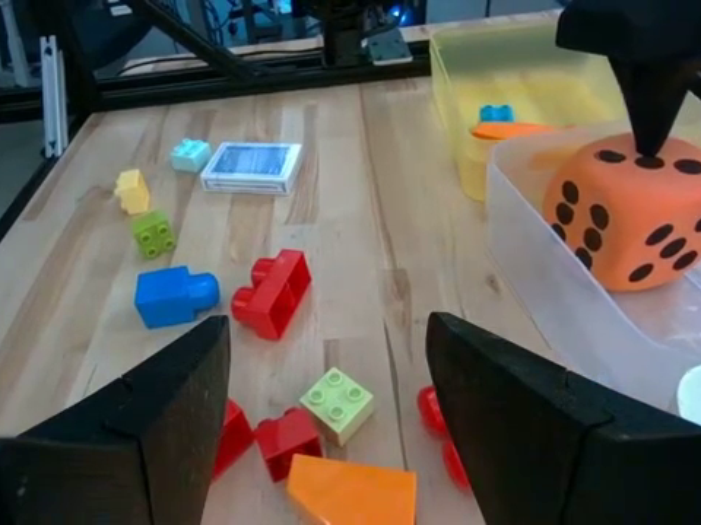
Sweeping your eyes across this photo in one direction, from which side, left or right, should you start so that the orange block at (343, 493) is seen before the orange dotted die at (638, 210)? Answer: Left.
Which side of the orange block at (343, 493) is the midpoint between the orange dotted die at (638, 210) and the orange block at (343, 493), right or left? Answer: Right.
